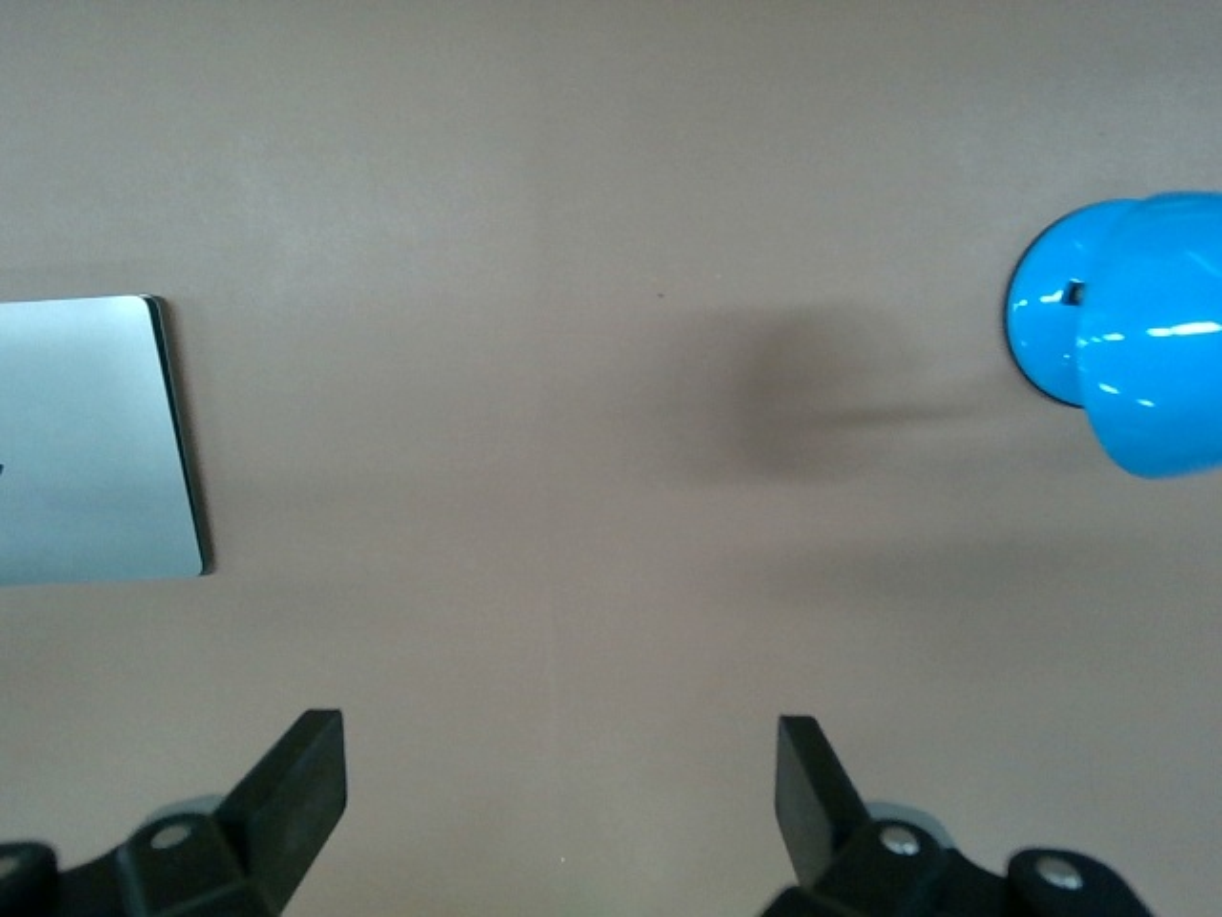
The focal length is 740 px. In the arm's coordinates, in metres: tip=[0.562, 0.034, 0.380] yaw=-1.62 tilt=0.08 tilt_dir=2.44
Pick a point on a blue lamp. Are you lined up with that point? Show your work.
Blue lamp: pixel (1114, 304)
Going straight down, the gripper lands at: (620, 449)
Offset right in the picture: about 0.205 m
Offset up in the picture: about 0.095 m
Picture right, in the arm's axes = (cos(yaw), sin(yaw)) = (cos(-1.62), sin(-1.62)) = (-0.049, -0.999)
Picture up, in the arm's axes = (-sin(yaw), cos(yaw)) = (0.999, -0.049)
Move = offset right * picture right + offset up * picture up = 0.205 * (-0.049, -0.999) + 0.095 * (0.999, -0.049) = (0.085, -0.209) m
Target = tip + move = (0.562, 0.034) + (0.085, -0.209) = (0.647, -0.175) m
Length of the move = sqrt(0.085^2 + (-0.209)^2) = 0.226 m
Lined up (within 0.02 m)? 0.226 >= 0.02, so no
